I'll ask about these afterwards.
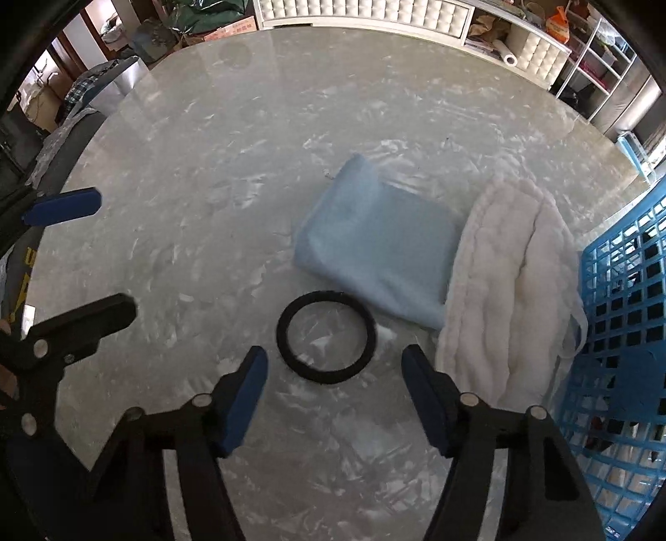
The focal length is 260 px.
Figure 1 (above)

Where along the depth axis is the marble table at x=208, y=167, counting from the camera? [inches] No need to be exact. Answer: 4 in
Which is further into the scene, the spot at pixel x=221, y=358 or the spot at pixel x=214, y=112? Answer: the spot at pixel x=214, y=112
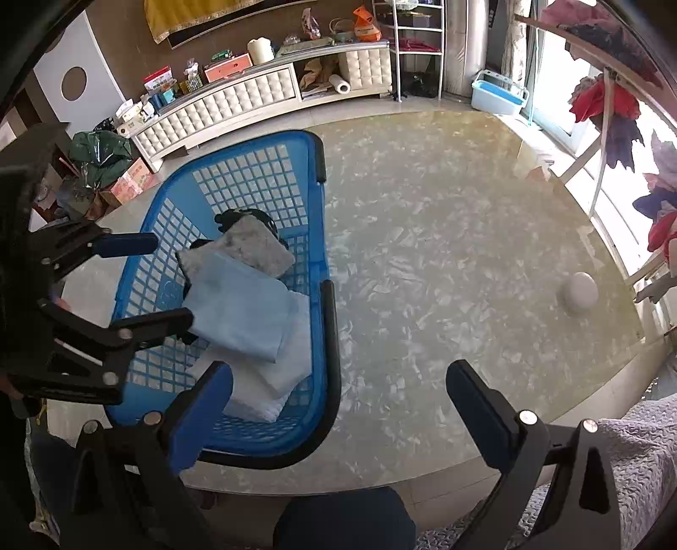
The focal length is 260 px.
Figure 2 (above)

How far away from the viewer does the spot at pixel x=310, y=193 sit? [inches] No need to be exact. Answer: 7 in
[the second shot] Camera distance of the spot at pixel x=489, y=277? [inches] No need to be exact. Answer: 11 in
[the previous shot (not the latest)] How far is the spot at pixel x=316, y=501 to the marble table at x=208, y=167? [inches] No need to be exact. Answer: 6 in
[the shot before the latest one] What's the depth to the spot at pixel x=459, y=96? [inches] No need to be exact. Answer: 5 in
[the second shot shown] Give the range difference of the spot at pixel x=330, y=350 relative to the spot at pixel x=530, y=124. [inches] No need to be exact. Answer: -38 in
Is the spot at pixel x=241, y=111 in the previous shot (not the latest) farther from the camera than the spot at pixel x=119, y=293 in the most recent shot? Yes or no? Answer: no
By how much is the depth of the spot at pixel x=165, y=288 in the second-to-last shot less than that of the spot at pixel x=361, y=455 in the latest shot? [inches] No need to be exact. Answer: 4 in
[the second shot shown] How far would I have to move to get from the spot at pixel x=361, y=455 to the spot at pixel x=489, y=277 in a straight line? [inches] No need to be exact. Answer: 9 in
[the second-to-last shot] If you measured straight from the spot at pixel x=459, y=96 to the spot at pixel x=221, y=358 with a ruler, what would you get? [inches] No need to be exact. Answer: 9 in
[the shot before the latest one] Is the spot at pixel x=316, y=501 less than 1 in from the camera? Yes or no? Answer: no
